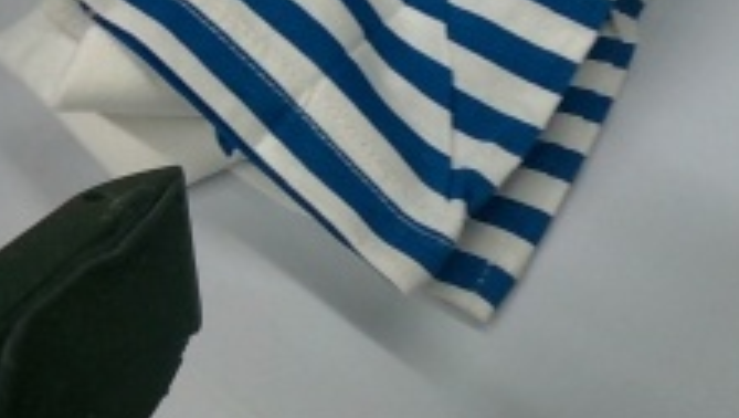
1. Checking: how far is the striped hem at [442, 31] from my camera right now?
0.186 m
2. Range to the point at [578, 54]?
0.168 m
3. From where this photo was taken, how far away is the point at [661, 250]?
0.165 m
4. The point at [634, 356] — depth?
0.156 m
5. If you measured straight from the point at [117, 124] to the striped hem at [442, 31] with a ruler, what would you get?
0.087 m
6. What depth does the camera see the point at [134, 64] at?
0.178 m
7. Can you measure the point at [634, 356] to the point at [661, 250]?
0.027 m
